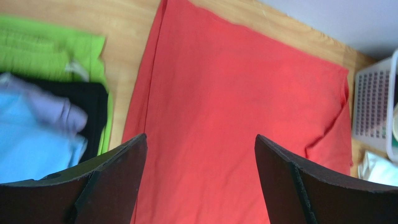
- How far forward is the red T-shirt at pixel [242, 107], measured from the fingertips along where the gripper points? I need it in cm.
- Close to 20.1 centimeters.
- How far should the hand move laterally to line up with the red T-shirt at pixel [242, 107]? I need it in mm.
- Best guess: 85 millimeters to the right.
